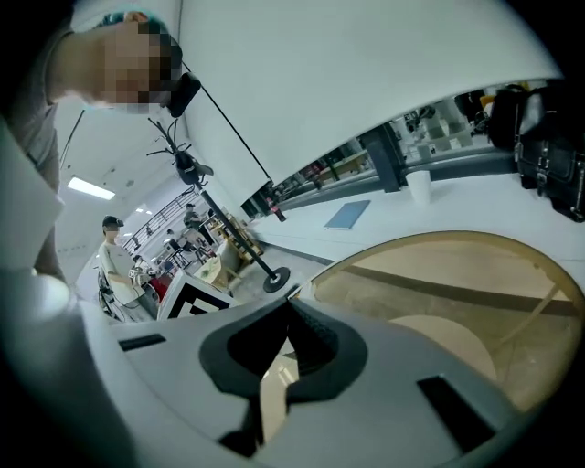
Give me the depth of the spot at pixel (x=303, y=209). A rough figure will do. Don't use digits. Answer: one hundred fourteen centimetres
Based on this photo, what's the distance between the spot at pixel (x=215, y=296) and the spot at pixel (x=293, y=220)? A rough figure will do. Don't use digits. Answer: ninety-seven centimetres
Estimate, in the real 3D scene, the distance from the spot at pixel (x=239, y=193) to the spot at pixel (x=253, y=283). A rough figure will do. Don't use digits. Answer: one hundred forty-one centimetres
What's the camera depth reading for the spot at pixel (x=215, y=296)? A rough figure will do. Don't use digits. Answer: twelve centimetres
